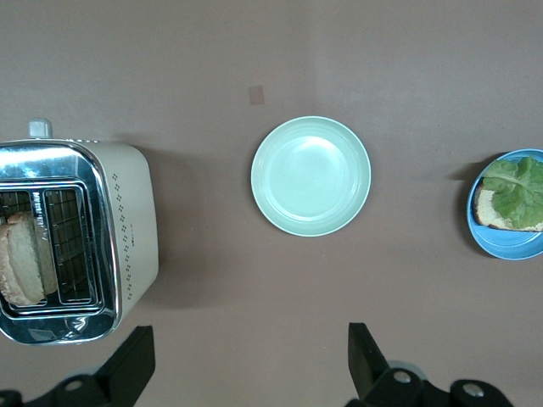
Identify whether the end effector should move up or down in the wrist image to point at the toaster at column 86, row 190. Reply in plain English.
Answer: For the jaws to point directly at the toaster, the camera frame direction is up.
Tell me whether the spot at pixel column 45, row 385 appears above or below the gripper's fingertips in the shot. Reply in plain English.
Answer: The spot at pixel column 45, row 385 appears below the gripper's fingertips in the shot.
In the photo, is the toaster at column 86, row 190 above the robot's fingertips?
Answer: Yes.
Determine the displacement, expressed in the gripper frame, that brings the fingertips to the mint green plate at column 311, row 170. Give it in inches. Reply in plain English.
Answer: Seen from the gripper's frame, the fingertips reach the mint green plate by moving 2.9 inches right, 3.6 inches up and 15.9 inches forward.
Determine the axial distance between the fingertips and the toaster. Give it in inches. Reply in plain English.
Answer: The remaining forward travel before the fingers are even with the toaster is 8.4 inches.
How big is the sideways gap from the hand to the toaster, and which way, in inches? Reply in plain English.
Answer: To be in line with the toaster, the fingertips should slide 8.0 inches left.
